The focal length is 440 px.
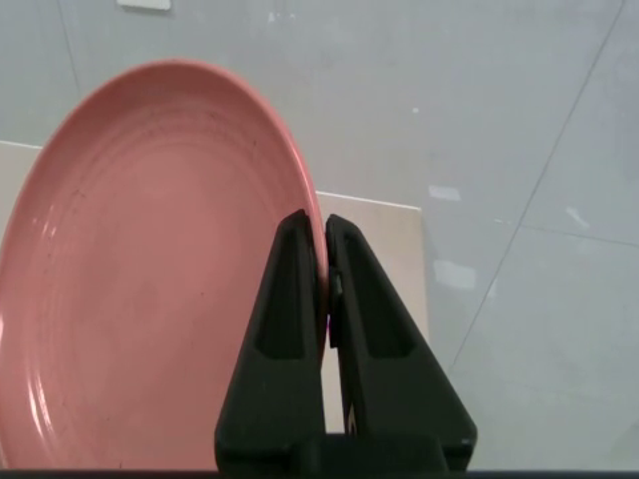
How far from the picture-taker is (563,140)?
24.91 inches

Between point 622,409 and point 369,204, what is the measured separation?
73.6cm

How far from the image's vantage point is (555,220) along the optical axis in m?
0.715

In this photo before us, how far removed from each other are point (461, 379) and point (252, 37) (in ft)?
2.719

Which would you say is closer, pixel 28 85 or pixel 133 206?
pixel 133 206

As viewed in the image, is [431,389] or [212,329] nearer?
[431,389]

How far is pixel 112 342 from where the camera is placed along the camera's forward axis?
0.169 metres

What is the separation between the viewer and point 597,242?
726 millimetres

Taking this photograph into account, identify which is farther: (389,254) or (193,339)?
(389,254)

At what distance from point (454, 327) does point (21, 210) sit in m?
0.855

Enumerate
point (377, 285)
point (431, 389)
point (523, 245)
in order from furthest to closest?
1. point (523, 245)
2. point (377, 285)
3. point (431, 389)

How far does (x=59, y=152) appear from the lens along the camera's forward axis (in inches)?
6.77

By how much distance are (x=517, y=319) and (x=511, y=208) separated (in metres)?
0.261

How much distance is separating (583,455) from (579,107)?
3.022 feet

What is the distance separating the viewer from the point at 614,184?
2.167 feet

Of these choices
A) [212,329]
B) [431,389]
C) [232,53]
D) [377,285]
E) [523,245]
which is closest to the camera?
[431,389]

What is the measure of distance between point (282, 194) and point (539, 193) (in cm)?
65.5

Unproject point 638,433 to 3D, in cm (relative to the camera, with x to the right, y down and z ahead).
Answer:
(70.4, 43.0, 100.9)

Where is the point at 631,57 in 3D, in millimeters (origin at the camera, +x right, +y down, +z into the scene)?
(380, -223, 555)

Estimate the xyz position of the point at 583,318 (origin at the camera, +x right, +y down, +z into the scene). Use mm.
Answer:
(481, 145, 826)

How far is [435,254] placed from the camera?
2.613 feet

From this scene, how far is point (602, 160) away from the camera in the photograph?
0.641m

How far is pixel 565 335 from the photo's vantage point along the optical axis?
863mm
